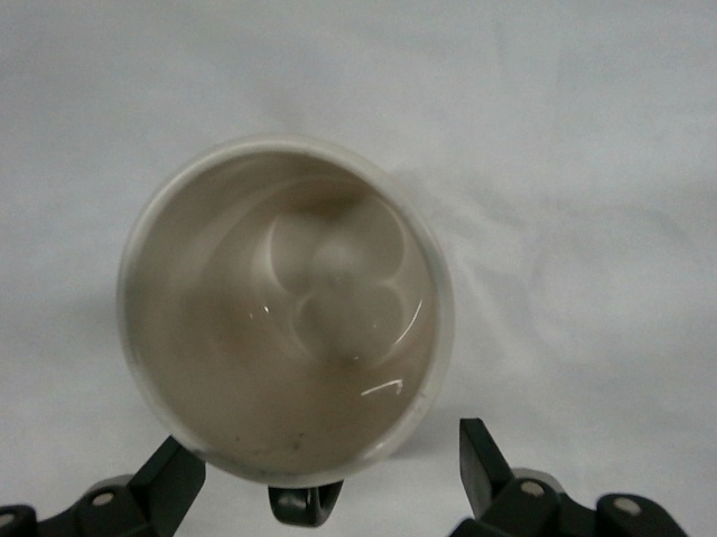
**Question:** From where this photo was taken, how far away is the spot at pixel x=419, y=293? Measure in meters. Tell me briefly.
**Answer:** About 0.179 m from the camera.

**Question:** Where along the depth axis is the spot at pixel x=645, y=392, counting from the camera? Measure in meters. Tell me briefly.
**Answer:** Somewhere near 0.178 m.

**Question:** Give me the direct distance from the spot at pixel x=645, y=392 to the mug at x=280, y=313. Measure in meters. Tell me briefly.
**Answer:** Best guess: 0.154 m.

**Question:** Does the spot at pixel x=143, y=314 lie farther from the camera than the spot at pixel x=636, y=203?
**Answer:** No

**Question:** What's the depth to the mug at x=280, y=313? Measure in meters. Tell me briefly.
**Answer:** It's about 0.180 m away.

